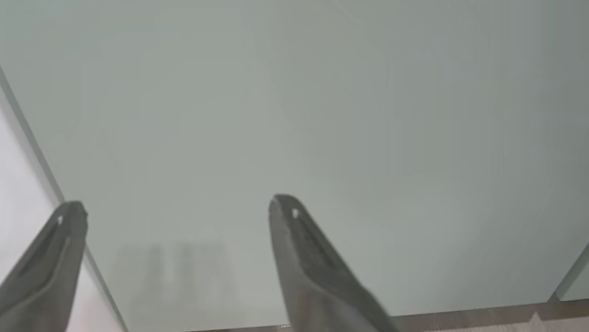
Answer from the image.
### What's the camera depth reading for pixel [466, 163]? Report lengths in inches. Leave out the unit.
13.4

### Report the depth value at pixel [555, 313]. Report lengths in inches. Leave out the unit.
23.3

### What's the camera's distance to pixel [285, 107]? Report lengths in inches. Leave out the unit.
10.8

